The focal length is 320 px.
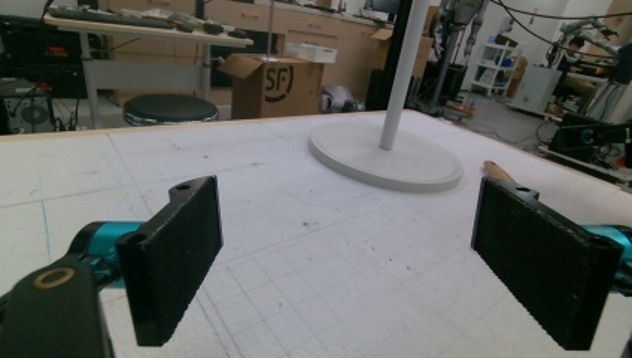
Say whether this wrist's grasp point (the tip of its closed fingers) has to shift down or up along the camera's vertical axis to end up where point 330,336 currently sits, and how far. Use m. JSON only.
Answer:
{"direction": "down", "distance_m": 0.082}

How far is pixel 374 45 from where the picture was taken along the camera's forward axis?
10.909 feet

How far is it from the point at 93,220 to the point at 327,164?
0.241 m

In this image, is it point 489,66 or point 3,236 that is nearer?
point 3,236

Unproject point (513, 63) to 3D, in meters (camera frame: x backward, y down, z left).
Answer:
(-4.766, -1.716, -2.928)

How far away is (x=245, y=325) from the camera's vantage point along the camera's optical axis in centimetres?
18.2

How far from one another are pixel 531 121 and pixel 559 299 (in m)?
4.846

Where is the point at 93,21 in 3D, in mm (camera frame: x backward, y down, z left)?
(-1274, -625, 886)

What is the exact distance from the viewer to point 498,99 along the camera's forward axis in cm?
490.7

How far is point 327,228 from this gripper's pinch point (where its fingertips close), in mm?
168

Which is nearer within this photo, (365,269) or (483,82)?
(365,269)

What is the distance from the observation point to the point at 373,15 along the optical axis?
345.4 centimetres

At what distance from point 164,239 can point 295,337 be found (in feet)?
0.439

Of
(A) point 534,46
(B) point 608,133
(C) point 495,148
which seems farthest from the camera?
(A) point 534,46

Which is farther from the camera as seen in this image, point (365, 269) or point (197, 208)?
point (365, 269)

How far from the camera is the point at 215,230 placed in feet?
0.333

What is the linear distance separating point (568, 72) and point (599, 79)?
0.335 m

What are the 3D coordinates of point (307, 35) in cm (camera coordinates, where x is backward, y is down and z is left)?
(-286.5, -127.8, 7.5)

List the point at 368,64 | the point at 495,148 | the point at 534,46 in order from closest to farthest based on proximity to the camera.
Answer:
the point at 495,148, the point at 368,64, the point at 534,46

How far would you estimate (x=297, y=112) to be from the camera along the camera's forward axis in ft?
6.764

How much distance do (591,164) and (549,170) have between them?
270.9 cm

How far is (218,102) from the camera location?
270.9cm

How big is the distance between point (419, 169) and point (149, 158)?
12.18 inches

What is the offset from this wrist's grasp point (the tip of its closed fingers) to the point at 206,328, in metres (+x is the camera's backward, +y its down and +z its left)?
(-0.063, 0.074, 0.070)

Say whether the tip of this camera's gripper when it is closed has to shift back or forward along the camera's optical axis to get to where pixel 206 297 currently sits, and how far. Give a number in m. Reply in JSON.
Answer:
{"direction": "forward", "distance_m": 0.081}

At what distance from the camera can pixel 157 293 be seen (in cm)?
6.8

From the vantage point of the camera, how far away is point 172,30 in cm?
142.1
